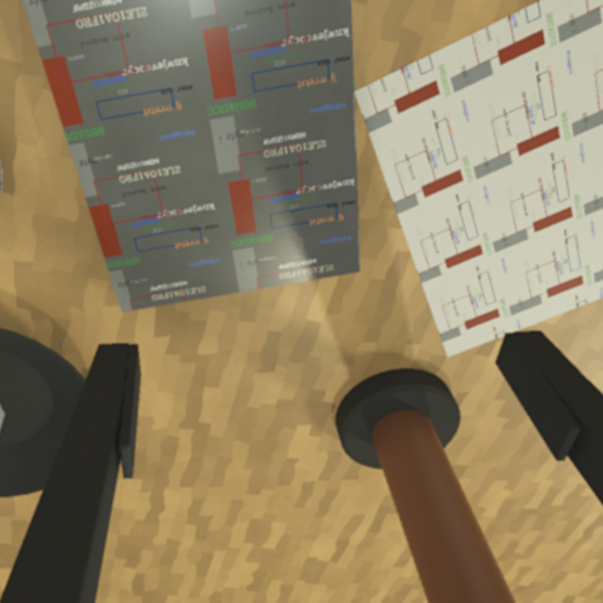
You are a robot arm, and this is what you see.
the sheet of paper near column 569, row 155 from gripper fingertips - 29 centimeters
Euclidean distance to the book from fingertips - 21 centimeters
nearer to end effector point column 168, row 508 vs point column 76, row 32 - Point column 76, row 32
